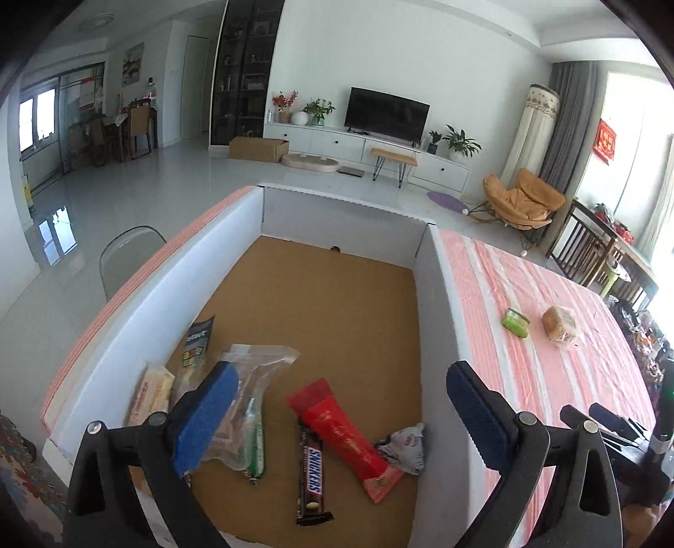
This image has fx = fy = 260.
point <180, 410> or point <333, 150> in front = point <180, 410>
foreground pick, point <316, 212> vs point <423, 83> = point <316, 212>
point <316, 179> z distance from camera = 7 feet
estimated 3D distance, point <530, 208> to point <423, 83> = 6 feet
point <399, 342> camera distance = 1 foot
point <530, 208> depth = 6 feet
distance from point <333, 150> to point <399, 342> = 9 feet
